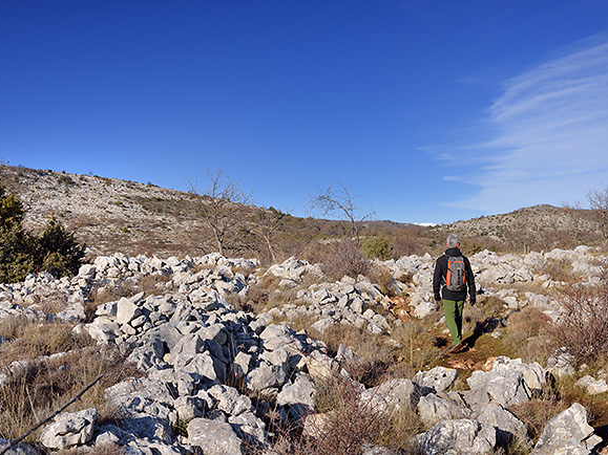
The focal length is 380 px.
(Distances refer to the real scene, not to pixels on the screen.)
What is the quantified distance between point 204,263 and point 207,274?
288cm

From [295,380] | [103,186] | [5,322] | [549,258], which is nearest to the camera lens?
[295,380]

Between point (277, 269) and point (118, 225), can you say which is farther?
point (118, 225)

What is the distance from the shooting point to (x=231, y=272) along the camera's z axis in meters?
12.0

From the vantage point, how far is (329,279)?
11.0 meters

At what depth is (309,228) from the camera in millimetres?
34754

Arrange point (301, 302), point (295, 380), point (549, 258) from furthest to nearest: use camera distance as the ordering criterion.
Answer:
point (549, 258) → point (301, 302) → point (295, 380)

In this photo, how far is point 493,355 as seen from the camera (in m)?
6.88

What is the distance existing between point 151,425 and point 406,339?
5423 millimetres

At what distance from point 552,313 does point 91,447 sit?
25.0 ft

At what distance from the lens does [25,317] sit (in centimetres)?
729

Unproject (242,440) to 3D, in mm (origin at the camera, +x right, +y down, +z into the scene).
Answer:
(-581, 2019, 3629)

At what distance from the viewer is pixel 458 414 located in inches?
168

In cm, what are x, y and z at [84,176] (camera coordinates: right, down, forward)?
(-2951, -683, 5257)

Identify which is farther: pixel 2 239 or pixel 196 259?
pixel 196 259

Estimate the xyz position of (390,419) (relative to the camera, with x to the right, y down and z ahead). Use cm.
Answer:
(86, 193, 379)

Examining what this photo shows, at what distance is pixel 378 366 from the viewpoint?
6264mm

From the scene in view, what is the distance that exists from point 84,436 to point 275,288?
24.1 feet

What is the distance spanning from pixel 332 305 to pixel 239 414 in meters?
4.93

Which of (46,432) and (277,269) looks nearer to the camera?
(46,432)

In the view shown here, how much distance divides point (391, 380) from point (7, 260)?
1146 centimetres

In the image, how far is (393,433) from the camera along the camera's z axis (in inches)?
147

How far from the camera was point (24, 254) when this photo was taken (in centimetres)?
1163
